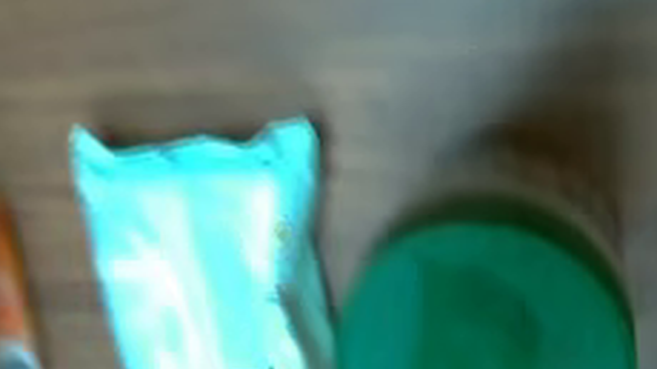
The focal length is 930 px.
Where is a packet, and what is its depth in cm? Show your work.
Location: (198, 204)
Edges: (109, 313), (322, 298)
Size in the image = sqrt((322 - 109)**2 + (313 - 298)**2) = 214 px
True size ~ 6.8 cm
Distance from the camera = focal length * true size / size in the image = 930 * 6.8 / 214 = 29.6 cm
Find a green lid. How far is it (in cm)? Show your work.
Location: (484, 344)
Edges: (341, 351), (632, 351)
Size in the image = 632 - 341 = 291 px
True size ~ 6.1 cm
Distance from the camera = focal length * true size / size in the image = 930 * 6.1 / 291 = 19.5 cm
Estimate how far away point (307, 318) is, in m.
0.282
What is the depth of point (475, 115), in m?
0.274
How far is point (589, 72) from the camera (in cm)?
26.4
